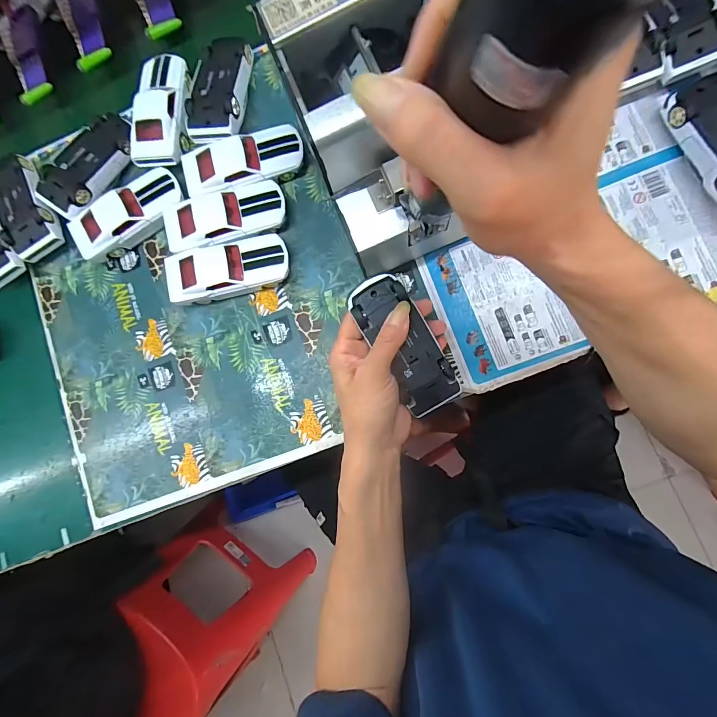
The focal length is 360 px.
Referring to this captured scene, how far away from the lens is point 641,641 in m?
0.236

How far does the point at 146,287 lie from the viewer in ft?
1.348

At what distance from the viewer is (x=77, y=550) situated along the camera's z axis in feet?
2.009

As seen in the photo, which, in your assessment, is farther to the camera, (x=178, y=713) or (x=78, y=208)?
(x=178, y=713)

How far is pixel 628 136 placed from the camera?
35.5 cm

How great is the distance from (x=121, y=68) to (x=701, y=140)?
26.22 inches

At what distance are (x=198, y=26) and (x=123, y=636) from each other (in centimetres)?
91.5

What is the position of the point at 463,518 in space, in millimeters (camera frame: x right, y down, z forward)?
(133, 201, 454)

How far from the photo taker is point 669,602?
0.252m

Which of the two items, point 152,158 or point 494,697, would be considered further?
point 152,158

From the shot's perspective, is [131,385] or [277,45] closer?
[277,45]

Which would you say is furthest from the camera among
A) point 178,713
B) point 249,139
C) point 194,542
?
point 194,542

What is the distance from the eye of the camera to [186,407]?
395 mm

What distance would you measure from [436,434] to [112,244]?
73.5 cm

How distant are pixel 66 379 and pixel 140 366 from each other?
0.093 metres

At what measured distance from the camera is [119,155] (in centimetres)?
40.2

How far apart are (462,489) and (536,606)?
0.277m

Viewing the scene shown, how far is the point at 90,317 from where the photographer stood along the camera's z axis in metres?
0.418

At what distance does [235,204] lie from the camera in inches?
14.80

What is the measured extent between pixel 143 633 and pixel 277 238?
0.718m

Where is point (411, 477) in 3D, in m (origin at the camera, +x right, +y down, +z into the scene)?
(0.090, 0.202, 0.613)

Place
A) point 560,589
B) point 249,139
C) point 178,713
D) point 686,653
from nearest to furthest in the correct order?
1. point 686,653
2. point 560,589
3. point 249,139
4. point 178,713

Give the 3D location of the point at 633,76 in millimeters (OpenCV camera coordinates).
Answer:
(251, -258, 330)
